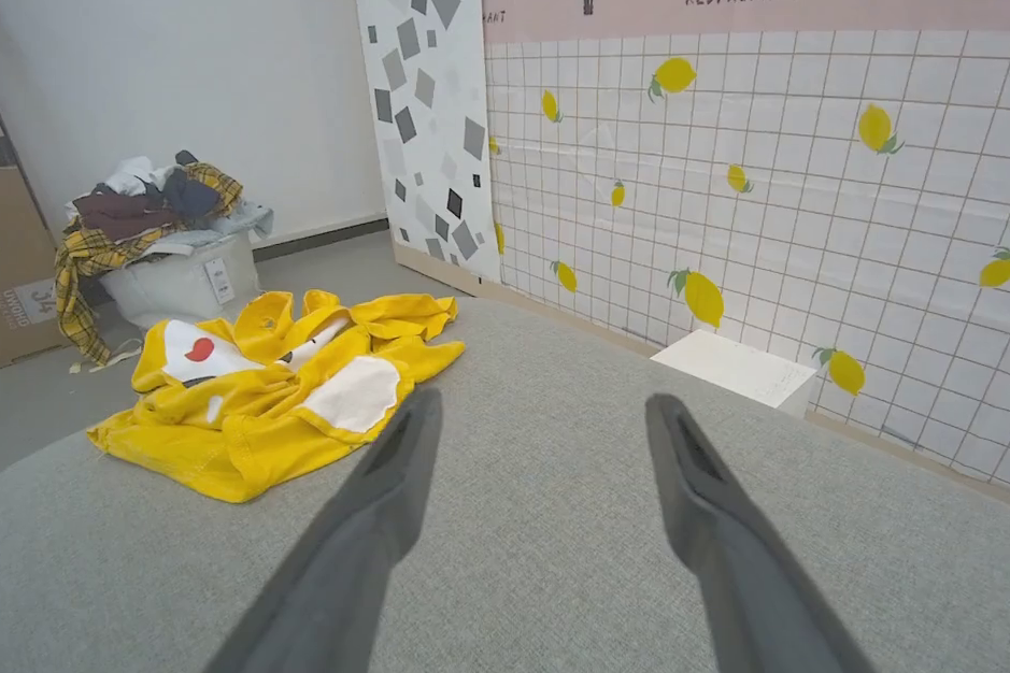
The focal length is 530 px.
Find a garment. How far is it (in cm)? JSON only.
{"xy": [272, 389], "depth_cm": 36.9}
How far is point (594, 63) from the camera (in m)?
0.95
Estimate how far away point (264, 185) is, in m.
1.81
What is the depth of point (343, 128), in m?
1.91
